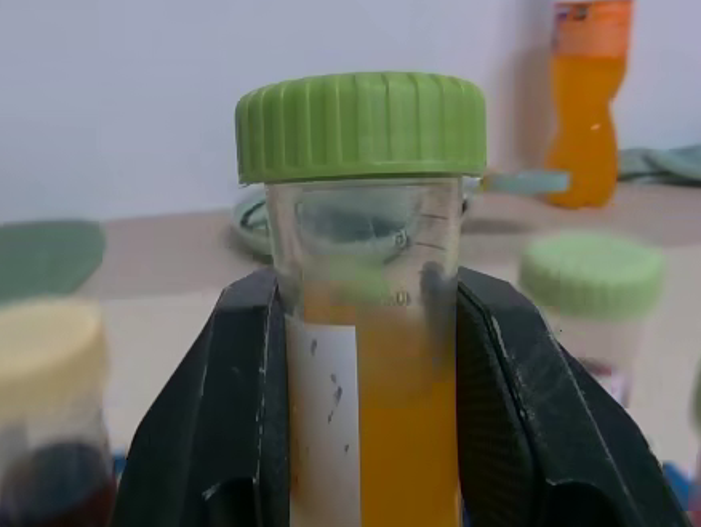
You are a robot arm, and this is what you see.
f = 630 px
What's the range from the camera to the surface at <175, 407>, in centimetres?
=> 6.7 centimetres
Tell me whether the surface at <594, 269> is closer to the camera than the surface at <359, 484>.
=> no
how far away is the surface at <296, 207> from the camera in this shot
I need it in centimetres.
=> 8.3 centimetres
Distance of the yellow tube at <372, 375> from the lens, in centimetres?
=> 8.2 centimetres
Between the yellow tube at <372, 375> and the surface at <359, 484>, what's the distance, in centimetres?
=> 1.5 centimetres
